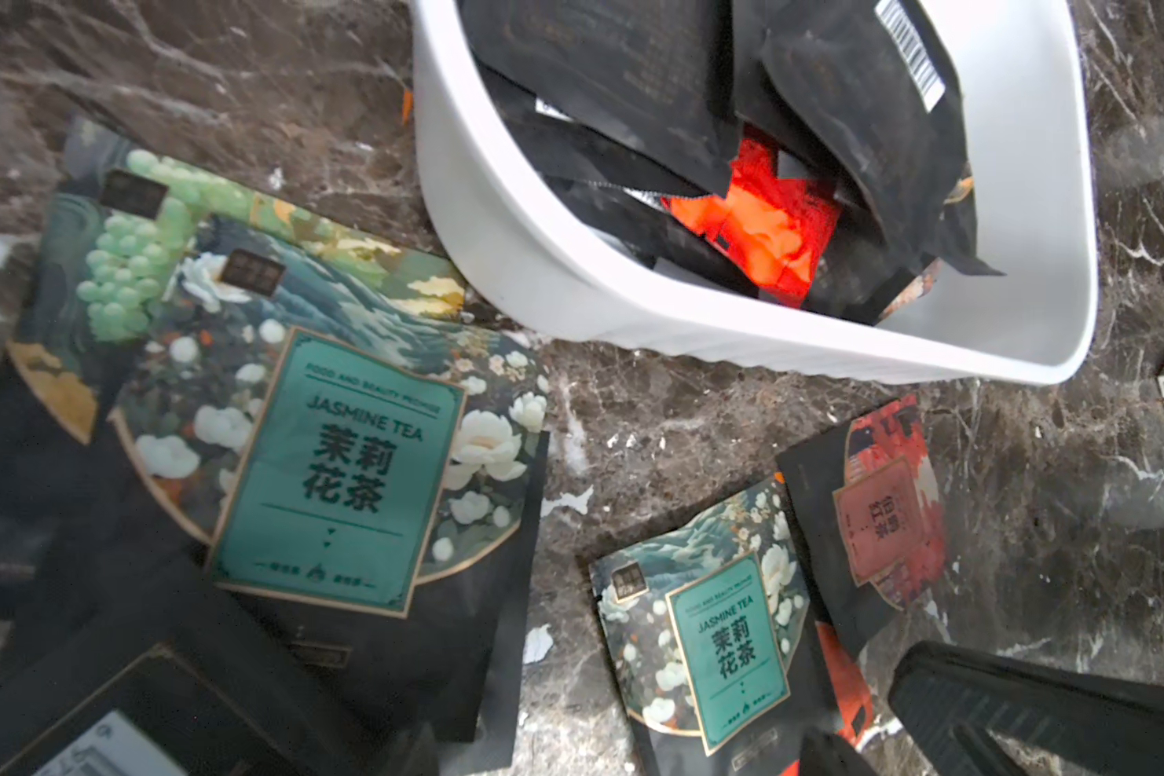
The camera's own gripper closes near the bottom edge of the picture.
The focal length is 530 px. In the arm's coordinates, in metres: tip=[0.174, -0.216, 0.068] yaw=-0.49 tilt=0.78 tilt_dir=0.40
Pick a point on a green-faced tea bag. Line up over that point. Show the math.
Green-faced tea bag: pixel (704, 600)
Where the gripper would land: (520, 677)
Error right in the image ≈ 0.058 m
Error up in the image ≈ 0.016 m
Image right, in the arm's axes = (cos(yaw), sin(yaw)) = (cos(-0.49), sin(-0.49)) = (0.882, -0.471)
Image up, in the arm's axes = (-sin(yaw), cos(yaw)) = (0.471, 0.882)
Move = error right × image right + error up × image up = 0.058 × (0.882, -0.471) + 0.016 × (0.471, 0.882) = (0.059, -0.013) m
Target = tip + move = (0.174, -0.216) + (0.059, -0.013) = (0.233, -0.229) m
Length of the move = √(0.059² + (-0.013)²) = 0.060 m
Already lined up (within 0.02 m)? 0.060 ≥ 0.02, so no
